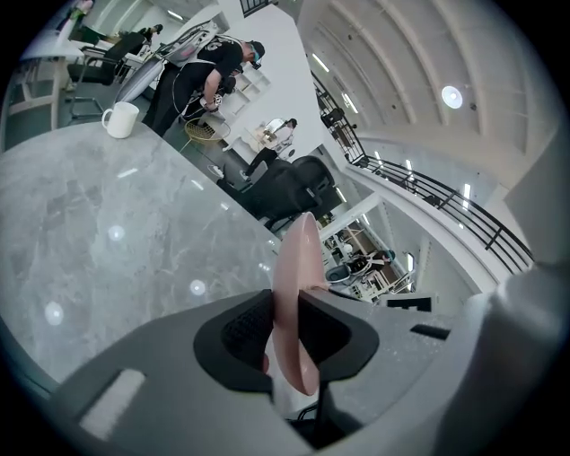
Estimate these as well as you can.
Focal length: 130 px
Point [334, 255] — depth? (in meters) About 3.760 m
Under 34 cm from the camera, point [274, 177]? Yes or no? No
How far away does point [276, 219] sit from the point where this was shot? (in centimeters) About 105.1 cm
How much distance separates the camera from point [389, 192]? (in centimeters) About 287.8 cm
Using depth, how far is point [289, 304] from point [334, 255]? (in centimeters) About 399.9 cm
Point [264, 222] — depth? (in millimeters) About 978 mm
